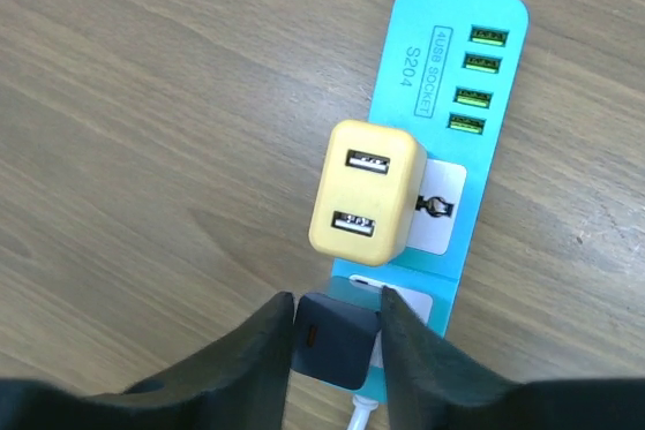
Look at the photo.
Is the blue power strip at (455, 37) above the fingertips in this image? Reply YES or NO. YES
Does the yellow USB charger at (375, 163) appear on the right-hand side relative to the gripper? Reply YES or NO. YES
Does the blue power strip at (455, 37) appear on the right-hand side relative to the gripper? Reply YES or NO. YES
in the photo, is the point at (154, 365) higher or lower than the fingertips lower
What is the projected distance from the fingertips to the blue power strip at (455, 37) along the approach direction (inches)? 3.1 in
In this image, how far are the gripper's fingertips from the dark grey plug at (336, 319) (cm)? 0.7 cm
